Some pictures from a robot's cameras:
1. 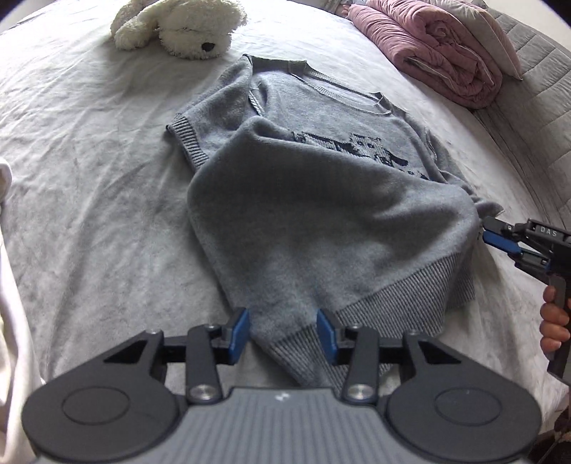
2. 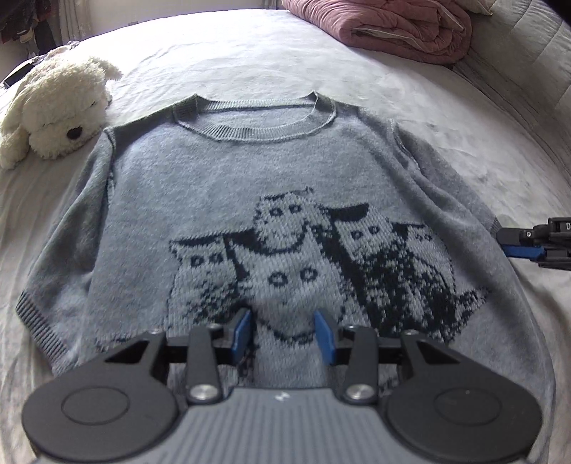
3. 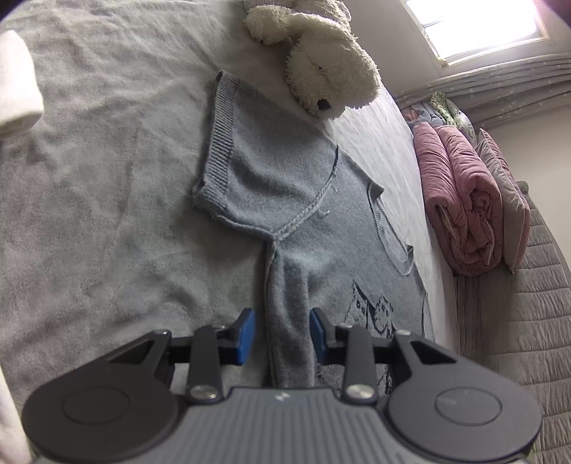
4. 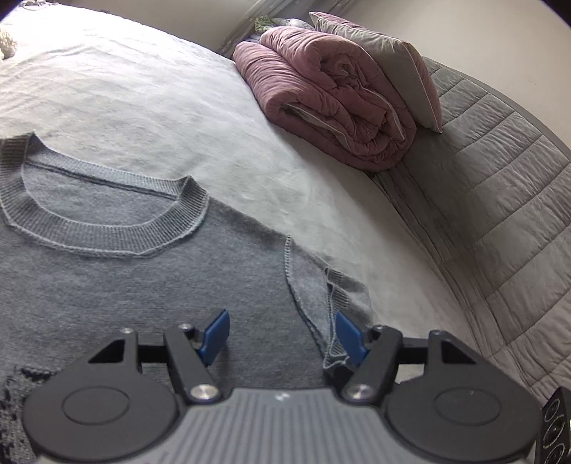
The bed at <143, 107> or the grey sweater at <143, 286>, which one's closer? grey sweater
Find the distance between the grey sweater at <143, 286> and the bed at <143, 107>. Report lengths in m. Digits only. 0.275
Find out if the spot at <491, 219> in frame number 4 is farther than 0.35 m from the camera Yes
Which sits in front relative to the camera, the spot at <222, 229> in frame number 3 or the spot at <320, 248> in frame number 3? spot at <222, 229> in frame number 3
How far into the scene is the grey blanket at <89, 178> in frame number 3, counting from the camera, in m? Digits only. 0.109
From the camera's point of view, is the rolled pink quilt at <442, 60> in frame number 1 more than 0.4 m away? Yes
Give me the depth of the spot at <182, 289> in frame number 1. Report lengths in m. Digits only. 0.168
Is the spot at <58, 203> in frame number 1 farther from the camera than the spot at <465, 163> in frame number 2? No
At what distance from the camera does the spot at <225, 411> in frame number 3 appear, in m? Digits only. 0.051
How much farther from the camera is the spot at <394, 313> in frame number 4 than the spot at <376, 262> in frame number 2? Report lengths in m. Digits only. 0.155
